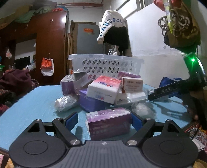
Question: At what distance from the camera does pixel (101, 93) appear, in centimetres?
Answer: 16.6

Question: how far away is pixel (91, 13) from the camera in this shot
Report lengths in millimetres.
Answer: 2362

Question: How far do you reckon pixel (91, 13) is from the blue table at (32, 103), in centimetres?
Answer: 337.8

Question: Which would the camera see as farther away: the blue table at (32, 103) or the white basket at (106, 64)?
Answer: white basket

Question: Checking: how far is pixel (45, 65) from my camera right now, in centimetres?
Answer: 197.4

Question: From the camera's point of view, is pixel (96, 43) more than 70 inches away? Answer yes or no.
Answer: Yes.

